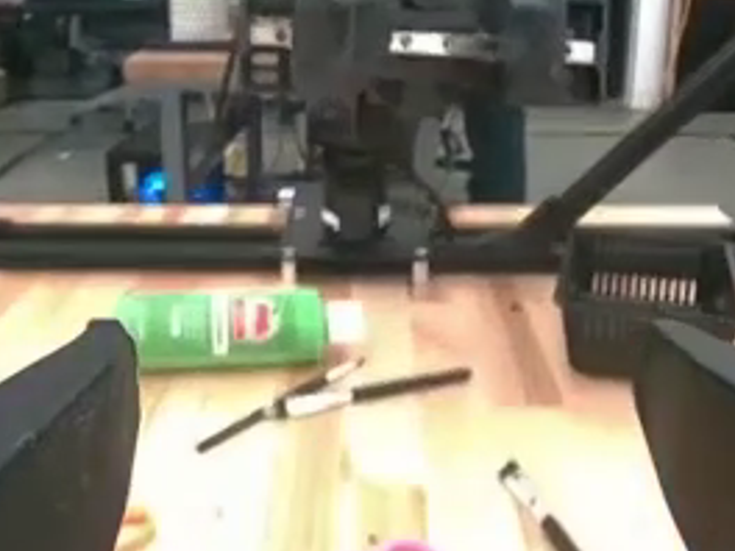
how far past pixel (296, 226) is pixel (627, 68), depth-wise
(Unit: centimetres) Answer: approx. 304.4cm
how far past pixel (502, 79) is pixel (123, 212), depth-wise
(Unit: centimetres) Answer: approx. 42.7cm
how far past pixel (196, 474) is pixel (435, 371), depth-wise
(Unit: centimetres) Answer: approx. 9.8cm
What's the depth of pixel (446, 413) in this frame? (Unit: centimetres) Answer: approx. 53.7cm
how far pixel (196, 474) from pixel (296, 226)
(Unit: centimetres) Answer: approx. 32.0cm
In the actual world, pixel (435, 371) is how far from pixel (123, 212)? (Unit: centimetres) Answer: approx. 41.0cm
